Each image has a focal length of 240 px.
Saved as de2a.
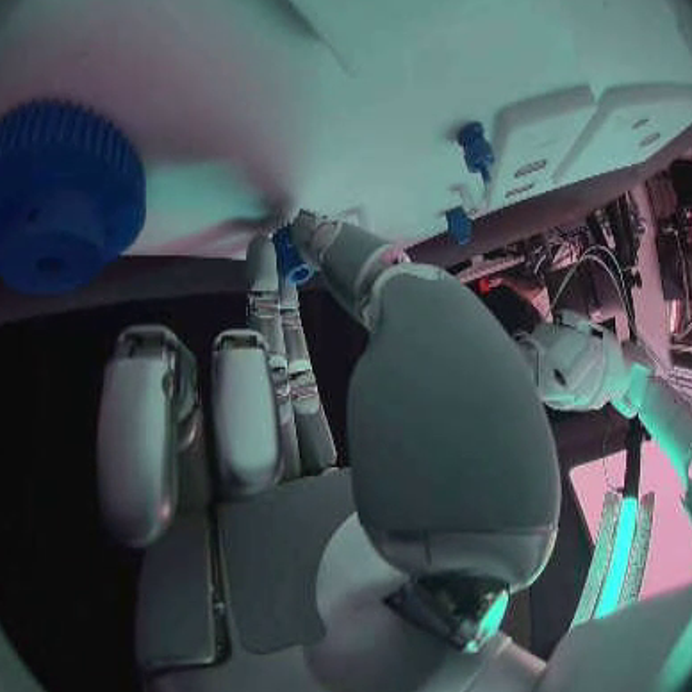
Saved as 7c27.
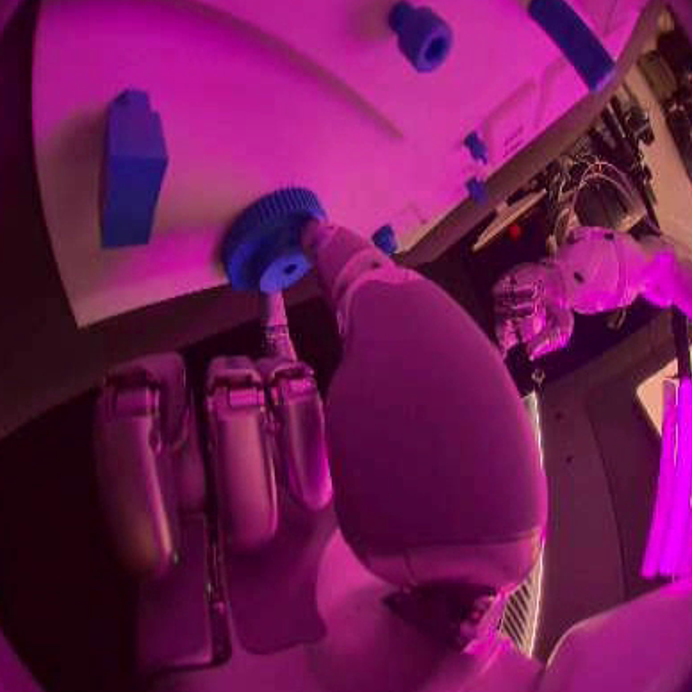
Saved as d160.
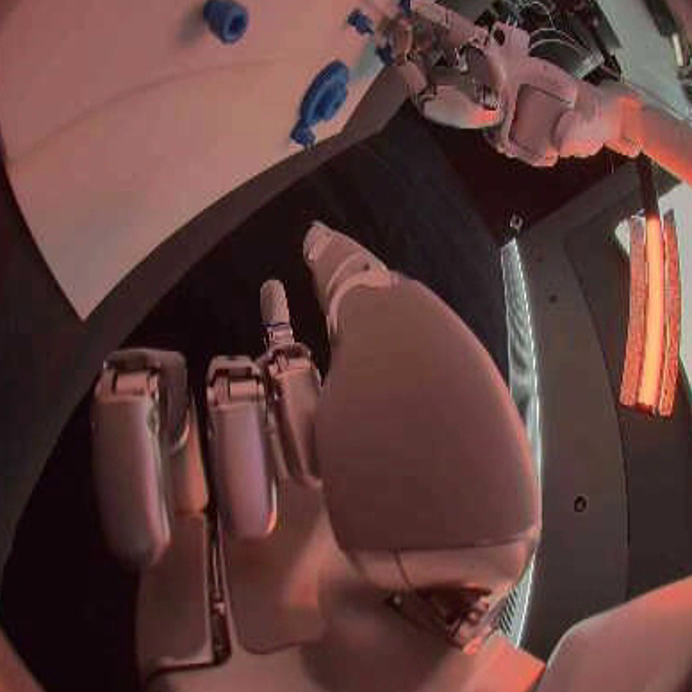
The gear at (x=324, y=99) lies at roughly 0.181 meters from the camera.
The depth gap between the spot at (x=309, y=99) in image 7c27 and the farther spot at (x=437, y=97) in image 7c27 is 0.024 meters.
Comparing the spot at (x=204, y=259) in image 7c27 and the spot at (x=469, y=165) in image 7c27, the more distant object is the spot at (x=469, y=165) in image 7c27.
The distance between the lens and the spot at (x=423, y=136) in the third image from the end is 0.085 meters.
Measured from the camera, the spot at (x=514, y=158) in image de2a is 0.098 meters away.
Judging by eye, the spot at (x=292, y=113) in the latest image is 0.179 meters from the camera.
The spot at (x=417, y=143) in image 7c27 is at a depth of 0.122 meters.
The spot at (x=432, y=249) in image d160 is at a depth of 1.361 meters.
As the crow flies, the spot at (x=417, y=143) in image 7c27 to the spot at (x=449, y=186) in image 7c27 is 0.119 meters.
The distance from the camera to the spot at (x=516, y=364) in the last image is 1.629 meters.
